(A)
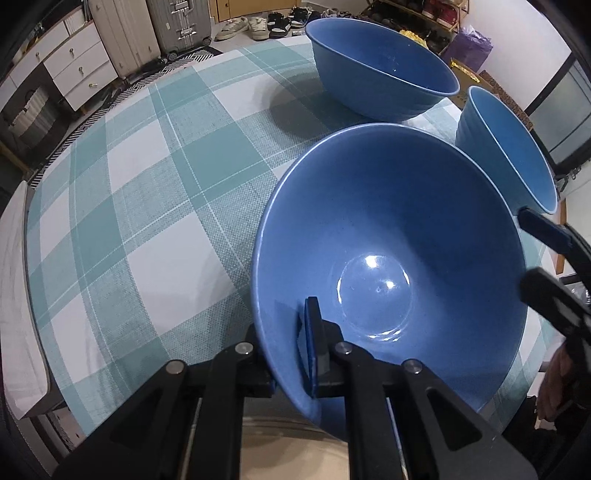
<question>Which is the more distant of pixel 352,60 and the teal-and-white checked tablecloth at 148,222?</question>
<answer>the teal-and-white checked tablecloth at 148,222</answer>
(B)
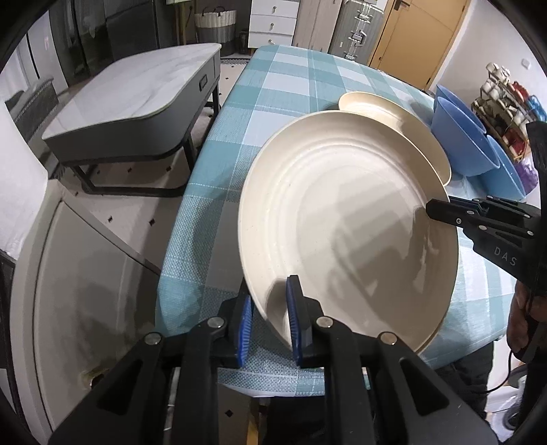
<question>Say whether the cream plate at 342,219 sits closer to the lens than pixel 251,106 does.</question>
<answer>yep</answer>
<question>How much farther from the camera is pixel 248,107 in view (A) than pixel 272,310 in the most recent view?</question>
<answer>9.9cm</answer>
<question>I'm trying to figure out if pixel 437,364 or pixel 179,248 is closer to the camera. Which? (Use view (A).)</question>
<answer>pixel 437,364</answer>
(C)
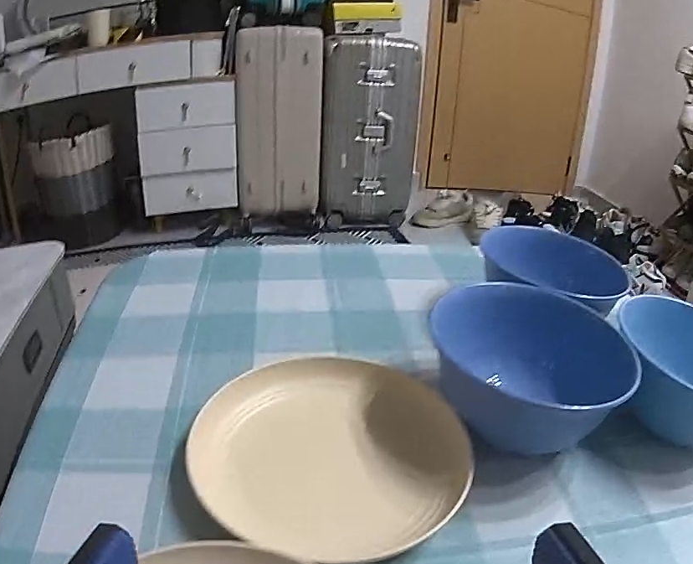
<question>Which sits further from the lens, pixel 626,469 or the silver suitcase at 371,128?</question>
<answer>the silver suitcase at 371,128</answer>
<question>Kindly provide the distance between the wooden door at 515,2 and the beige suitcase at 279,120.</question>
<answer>131.7cm</answer>
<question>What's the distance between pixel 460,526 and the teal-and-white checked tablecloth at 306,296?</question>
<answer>32.0cm</answer>
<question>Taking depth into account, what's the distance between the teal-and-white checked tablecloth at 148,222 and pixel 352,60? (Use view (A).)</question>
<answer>20.6cm</answer>
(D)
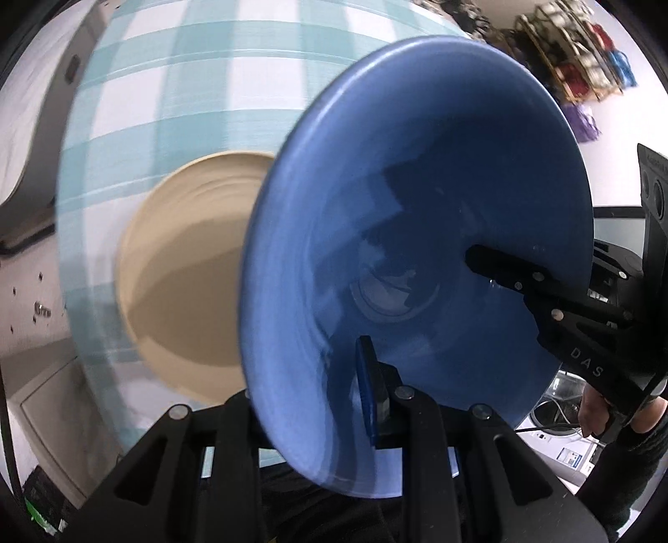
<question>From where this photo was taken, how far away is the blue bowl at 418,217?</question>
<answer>12.7cm</answer>
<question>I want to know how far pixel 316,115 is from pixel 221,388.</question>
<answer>20.8cm</answer>
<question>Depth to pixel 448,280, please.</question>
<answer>14.4cm</answer>
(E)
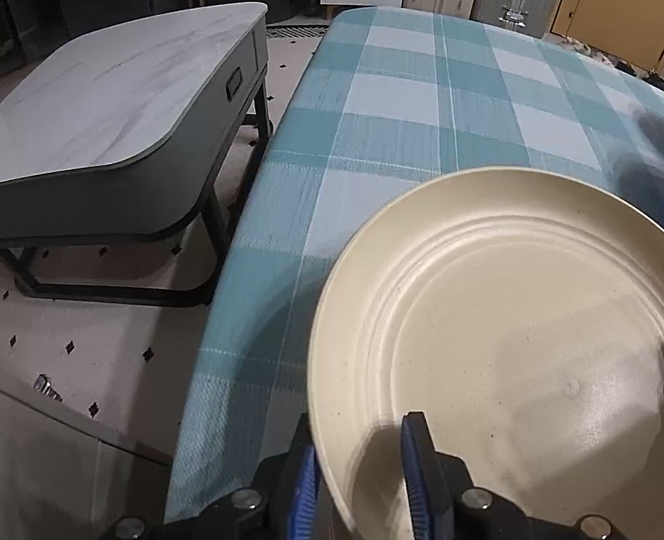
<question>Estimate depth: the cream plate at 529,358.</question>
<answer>14.0cm</answer>
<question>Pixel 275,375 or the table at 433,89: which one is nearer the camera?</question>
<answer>pixel 275,375</answer>
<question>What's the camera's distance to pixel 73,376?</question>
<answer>60.2cm</answer>
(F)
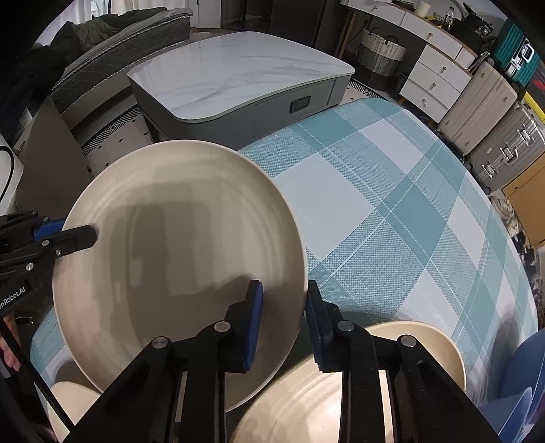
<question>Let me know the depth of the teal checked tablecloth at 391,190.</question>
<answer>19.5cm</answer>
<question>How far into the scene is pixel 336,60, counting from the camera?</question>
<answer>50.6cm</answer>
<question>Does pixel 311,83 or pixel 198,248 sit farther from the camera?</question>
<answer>pixel 311,83</answer>
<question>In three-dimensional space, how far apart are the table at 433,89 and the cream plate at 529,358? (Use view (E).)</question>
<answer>26.5cm</answer>
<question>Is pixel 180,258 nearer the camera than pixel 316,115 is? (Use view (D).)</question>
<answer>nope</answer>
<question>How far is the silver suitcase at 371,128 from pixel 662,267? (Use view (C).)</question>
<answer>125.9cm</answer>
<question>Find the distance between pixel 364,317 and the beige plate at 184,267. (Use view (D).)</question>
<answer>13.0cm</answer>
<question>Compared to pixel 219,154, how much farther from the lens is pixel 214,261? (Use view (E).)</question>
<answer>13.5cm</answer>
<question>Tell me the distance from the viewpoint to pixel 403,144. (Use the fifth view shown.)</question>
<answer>26.5cm</answer>
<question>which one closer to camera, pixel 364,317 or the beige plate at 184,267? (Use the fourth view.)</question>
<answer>pixel 364,317</answer>
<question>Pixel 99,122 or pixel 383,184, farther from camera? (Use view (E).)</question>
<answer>pixel 99,122</answer>
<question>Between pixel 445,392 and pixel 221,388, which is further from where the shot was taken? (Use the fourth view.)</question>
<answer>pixel 221,388</answer>
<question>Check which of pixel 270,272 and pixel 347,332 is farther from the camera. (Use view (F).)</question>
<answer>pixel 270,272</answer>
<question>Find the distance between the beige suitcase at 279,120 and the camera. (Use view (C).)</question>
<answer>169.2cm</answer>
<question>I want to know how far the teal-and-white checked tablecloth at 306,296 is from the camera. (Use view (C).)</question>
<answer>56.2cm</answer>
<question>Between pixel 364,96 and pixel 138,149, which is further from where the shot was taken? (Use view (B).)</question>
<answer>pixel 138,149</answer>
